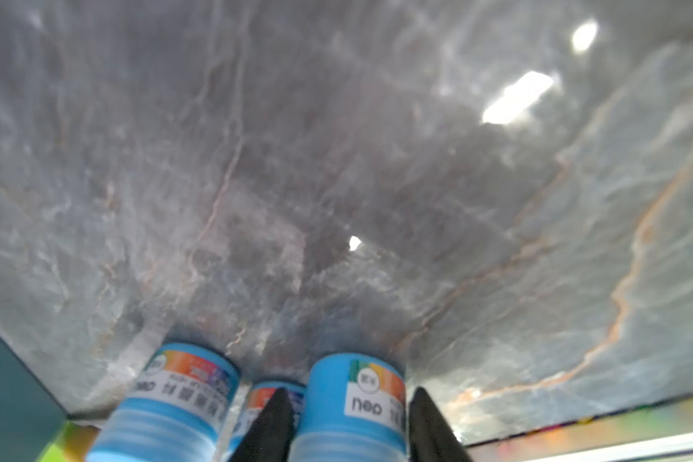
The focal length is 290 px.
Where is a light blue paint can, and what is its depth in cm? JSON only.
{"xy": [154, 446], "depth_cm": 8.4}
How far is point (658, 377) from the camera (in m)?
0.082
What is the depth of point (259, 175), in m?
0.062
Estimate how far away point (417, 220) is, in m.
0.063
